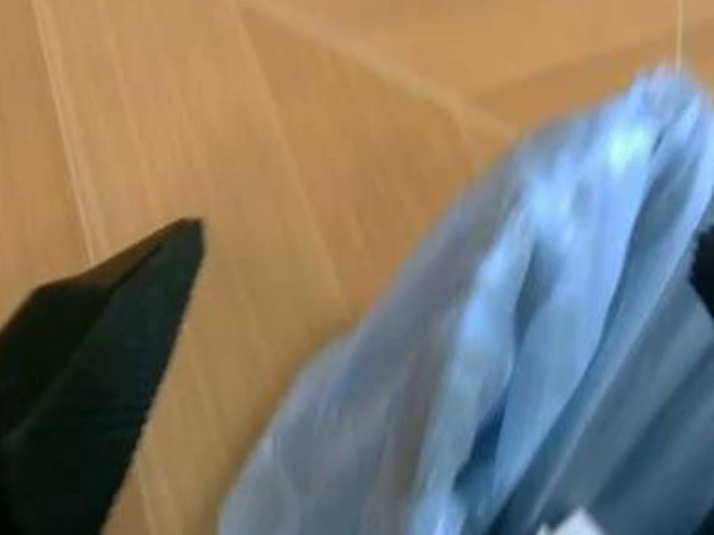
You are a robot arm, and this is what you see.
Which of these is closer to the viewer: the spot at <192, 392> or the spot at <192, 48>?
the spot at <192, 392>
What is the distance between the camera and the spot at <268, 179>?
~0.463 m
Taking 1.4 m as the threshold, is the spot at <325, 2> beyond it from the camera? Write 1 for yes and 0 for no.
0
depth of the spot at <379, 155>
~0.487 m
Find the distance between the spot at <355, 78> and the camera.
~0.517 m
